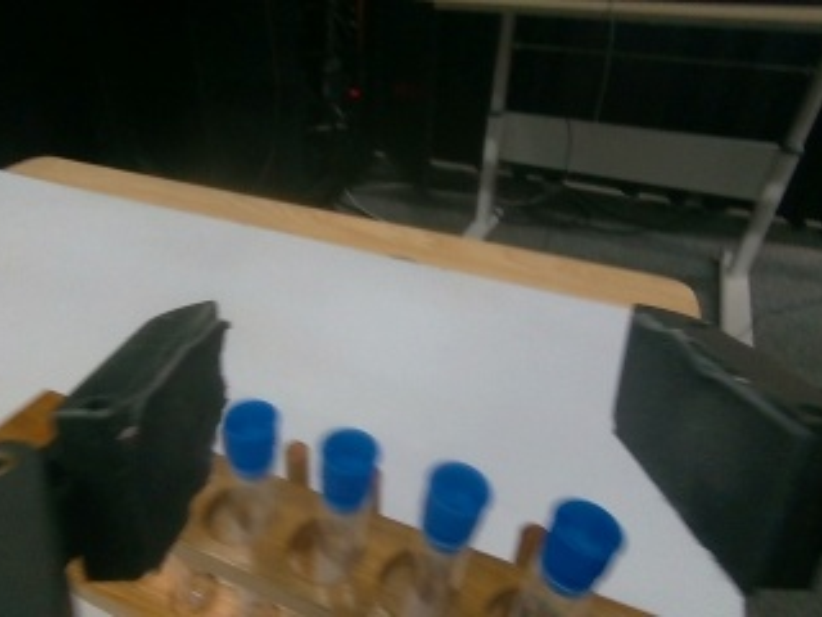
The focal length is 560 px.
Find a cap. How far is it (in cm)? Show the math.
Location: (458, 497)
Edges: (448, 552), (464, 463)
Size in pixels = sqrt((464 - 448)**2 + (552 - 463)**2) = 90 px
Actual size ~ 2.2 cm
Distance from the camera = focal length * actual size / size in pixels = 560 * 2.2 / 90 = 13.7 cm
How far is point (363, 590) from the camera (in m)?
0.156
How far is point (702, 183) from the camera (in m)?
1.574
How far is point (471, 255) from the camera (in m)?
0.525
